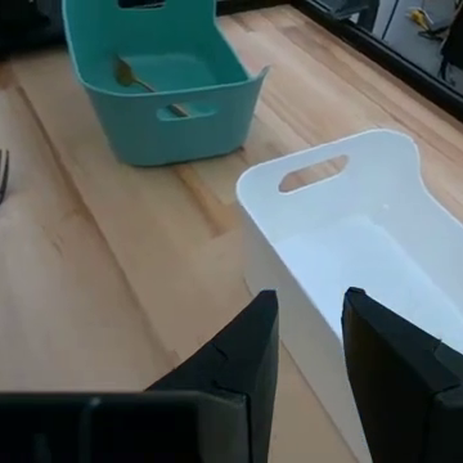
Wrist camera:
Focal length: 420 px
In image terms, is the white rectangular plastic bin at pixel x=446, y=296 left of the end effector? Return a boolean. False
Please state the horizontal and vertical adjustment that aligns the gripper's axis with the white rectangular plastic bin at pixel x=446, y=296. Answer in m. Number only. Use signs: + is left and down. [-0.114, 0.093]
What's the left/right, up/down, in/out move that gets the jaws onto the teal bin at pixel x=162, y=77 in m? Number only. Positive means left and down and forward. [0.130, -0.054, 0.379]
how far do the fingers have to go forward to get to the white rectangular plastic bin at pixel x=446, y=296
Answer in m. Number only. 0.170
